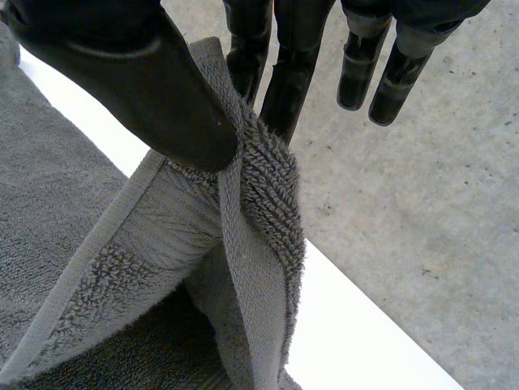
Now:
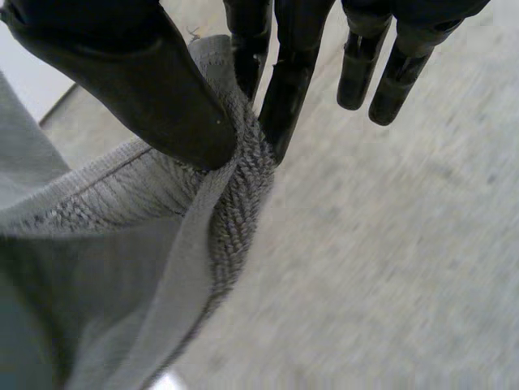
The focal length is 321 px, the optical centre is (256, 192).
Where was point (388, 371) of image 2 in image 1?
[496, 208]
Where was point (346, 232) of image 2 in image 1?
[461, 82]
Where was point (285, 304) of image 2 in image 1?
[391, 156]
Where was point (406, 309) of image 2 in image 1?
out of view
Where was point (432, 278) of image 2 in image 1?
out of view
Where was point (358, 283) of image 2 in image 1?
[470, 132]
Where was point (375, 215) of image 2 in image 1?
[497, 59]
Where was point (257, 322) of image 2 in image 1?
[364, 174]
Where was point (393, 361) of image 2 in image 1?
[503, 199]
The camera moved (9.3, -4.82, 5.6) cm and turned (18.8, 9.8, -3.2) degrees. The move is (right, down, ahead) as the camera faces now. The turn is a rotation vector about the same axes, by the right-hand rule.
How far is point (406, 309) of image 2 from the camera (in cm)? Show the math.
In image 1: out of view, so can't triangulate
Depth by eye: about 48.5 cm
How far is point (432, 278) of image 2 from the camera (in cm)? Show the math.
In image 1: out of view, so can't triangulate
Depth by eye: about 48.8 cm
